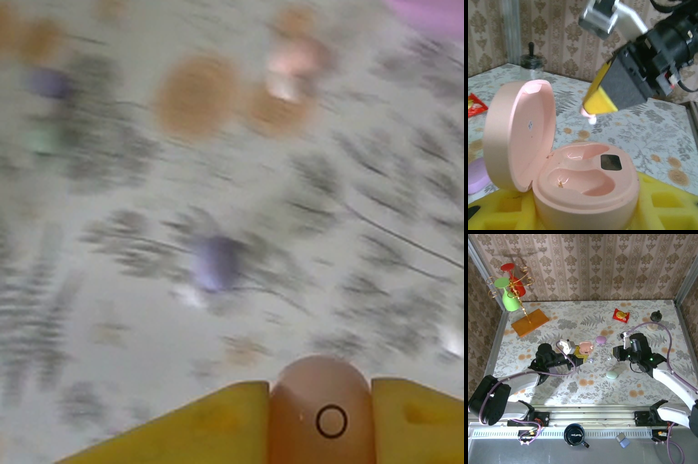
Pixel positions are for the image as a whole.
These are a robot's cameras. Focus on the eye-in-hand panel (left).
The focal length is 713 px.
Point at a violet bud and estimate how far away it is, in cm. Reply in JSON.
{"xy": [211, 260], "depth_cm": 26.5}
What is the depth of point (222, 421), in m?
0.081
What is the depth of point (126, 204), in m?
0.303
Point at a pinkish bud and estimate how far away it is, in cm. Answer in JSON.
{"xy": [297, 61], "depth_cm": 28.1}
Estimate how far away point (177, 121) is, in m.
0.308
